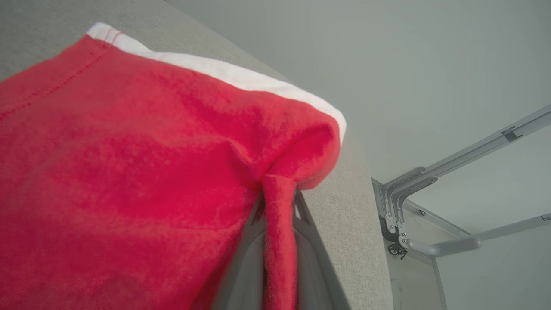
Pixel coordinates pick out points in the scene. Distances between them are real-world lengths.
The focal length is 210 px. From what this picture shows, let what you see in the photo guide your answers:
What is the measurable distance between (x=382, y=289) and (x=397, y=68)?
533 millimetres

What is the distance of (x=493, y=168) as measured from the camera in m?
0.645

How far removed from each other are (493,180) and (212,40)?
93.1 cm

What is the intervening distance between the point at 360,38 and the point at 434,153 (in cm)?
45.8

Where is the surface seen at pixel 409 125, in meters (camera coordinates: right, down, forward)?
(0.402, -0.141, 0.630)

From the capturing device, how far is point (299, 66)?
0.558 metres

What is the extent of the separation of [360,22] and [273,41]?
20.1cm

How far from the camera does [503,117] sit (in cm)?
55.4

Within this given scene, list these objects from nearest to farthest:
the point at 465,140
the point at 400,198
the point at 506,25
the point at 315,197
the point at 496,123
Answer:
1. the point at 315,197
2. the point at 506,25
3. the point at 496,123
4. the point at 465,140
5. the point at 400,198

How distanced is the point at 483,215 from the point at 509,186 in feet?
0.637

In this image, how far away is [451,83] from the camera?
20.45 inches

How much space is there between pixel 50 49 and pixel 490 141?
89.0 cm

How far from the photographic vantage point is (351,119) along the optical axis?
2.141 ft

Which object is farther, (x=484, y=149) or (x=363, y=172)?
(x=484, y=149)

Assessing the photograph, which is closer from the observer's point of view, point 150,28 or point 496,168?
point 150,28

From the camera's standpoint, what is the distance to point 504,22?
406mm

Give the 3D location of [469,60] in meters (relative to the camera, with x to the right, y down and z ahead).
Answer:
(0.452, -0.260, 0.474)

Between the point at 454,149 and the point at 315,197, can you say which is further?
the point at 454,149

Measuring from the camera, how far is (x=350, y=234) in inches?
7.97

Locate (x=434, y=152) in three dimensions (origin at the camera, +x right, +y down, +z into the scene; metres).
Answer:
(0.521, -0.065, 0.688)

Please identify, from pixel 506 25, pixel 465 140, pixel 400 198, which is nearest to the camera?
pixel 506 25

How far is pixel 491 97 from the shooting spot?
20.60 inches

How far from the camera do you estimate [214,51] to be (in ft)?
0.778
